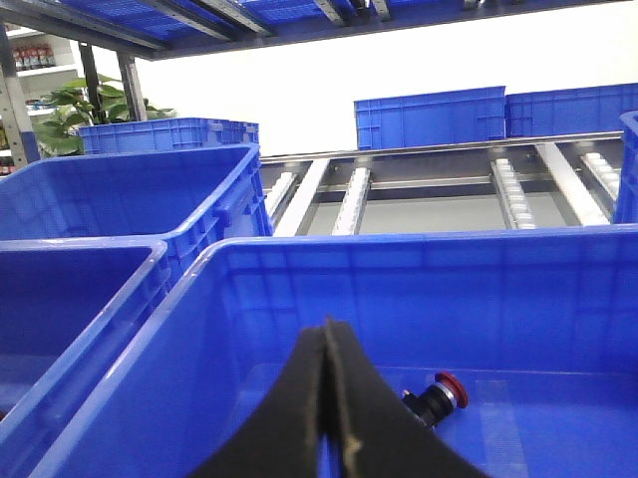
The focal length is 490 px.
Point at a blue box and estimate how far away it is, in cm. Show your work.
Pixel: (466, 115)
Edge pixels: (357, 124), (503, 112)
Size in the image = √((503 - 357)² + (124 - 112)²) = 146 px
Physical size ≈ 41.4 cm
Depth = focal length × physical size / size in the image = 490 × 41.4 / 146 = 138.9 cm
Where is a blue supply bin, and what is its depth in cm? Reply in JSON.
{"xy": [528, 313], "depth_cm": 46.8}
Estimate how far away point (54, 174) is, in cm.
89.1
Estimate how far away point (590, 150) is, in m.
1.03
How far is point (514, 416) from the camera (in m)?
0.46
